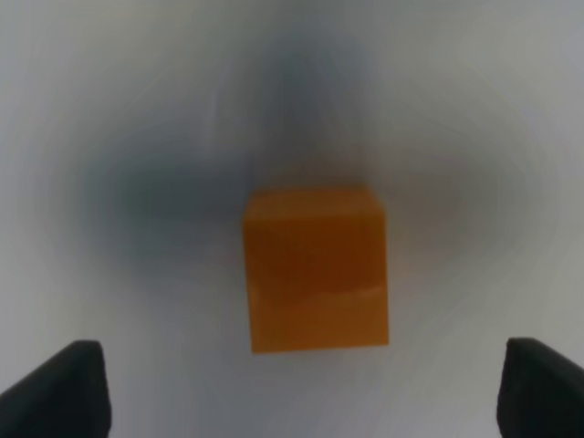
Say the depth of point <225, 285>. I need it in cm. Reply in plain English.

The image puts point <225, 285> at a depth of 16.6 cm.

Guess how far the orange cube at <315, 268> is from the lens. I need it in cm. Reply in plain English.

The distance from the camera to the orange cube at <315, 268> comes out to 13.1 cm.

Tell me the distance from the viewpoint to point <508, 158>. I need it in cm. Reply in plain English.

The range from the camera to point <508, 158> is 15.7 cm.

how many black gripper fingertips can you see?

Two are visible, one in each bottom corner.

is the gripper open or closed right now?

It's open, with the two fingertips well apart.

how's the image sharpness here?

A bit soft and blurry.

